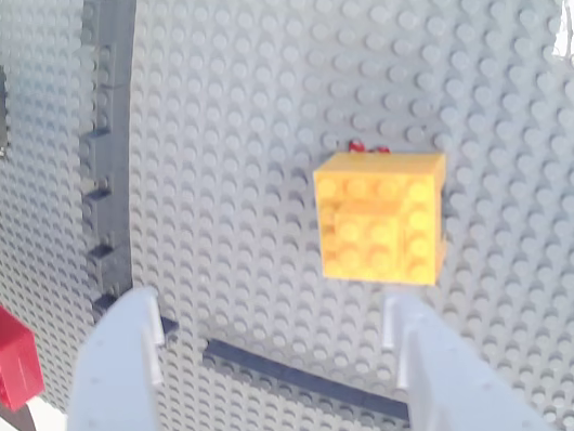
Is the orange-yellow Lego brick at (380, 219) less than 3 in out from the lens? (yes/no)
No
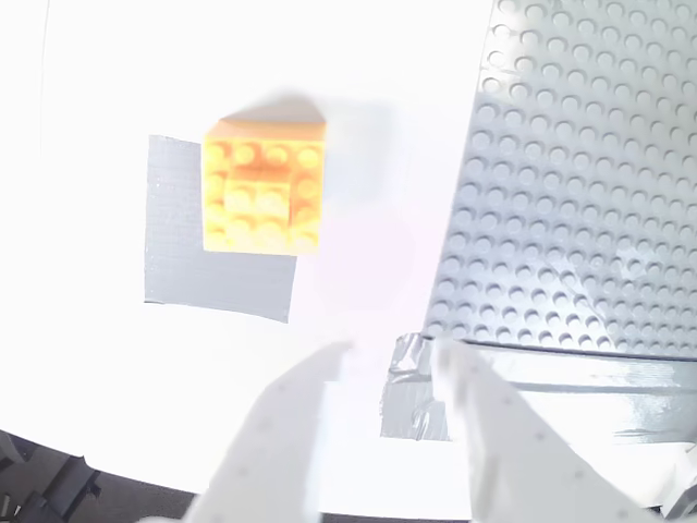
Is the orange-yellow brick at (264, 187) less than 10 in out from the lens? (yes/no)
Yes
